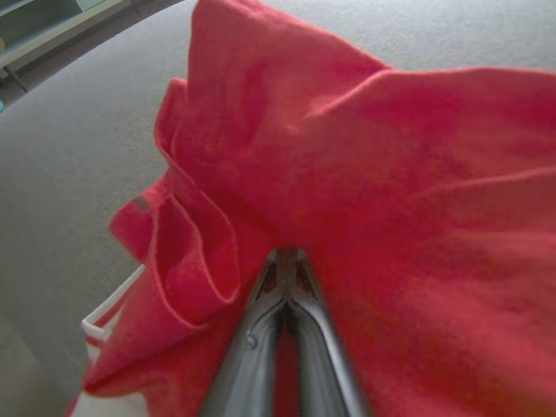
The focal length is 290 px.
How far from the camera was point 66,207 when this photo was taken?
18.1 centimetres

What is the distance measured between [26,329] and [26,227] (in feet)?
0.23

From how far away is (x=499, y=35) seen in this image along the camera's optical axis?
16.6cm

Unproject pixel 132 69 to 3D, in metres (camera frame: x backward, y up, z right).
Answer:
(-0.285, 0.138, -0.145)

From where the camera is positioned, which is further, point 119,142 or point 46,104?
point 46,104

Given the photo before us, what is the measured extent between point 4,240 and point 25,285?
0.05 m

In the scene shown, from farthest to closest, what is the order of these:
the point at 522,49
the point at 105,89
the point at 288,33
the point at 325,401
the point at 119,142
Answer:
the point at 105,89
the point at 119,142
the point at 522,49
the point at 288,33
the point at 325,401

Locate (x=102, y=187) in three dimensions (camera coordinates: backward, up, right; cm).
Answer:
(-17.8, 1.3, -10.8)

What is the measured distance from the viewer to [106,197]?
0.562 ft

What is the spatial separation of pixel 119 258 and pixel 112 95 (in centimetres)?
18.3

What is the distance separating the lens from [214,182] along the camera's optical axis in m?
0.11

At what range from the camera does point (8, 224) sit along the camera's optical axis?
0.636 ft

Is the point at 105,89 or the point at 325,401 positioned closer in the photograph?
the point at 325,401

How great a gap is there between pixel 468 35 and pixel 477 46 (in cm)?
1.6

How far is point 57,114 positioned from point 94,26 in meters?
2.19

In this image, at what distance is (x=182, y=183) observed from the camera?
4.53 inches

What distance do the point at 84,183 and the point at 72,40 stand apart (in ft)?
7.42

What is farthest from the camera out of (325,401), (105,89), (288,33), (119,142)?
(105,89)

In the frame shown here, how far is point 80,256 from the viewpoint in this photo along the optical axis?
0.510 ft

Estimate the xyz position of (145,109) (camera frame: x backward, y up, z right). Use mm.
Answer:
(-220, 75, -101)

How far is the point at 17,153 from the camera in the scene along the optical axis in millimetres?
242

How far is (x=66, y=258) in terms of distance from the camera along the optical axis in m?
0.16
